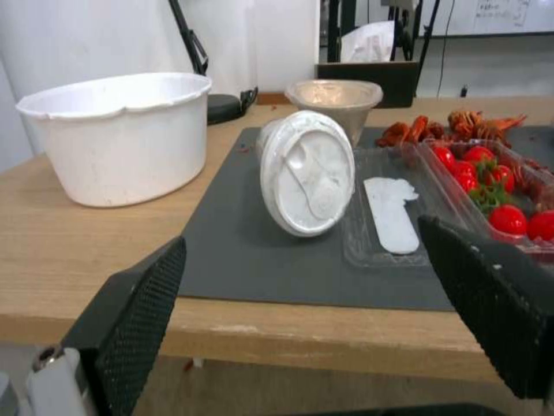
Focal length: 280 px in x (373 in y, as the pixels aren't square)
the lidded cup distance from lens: 242 mm
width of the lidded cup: 85 mm
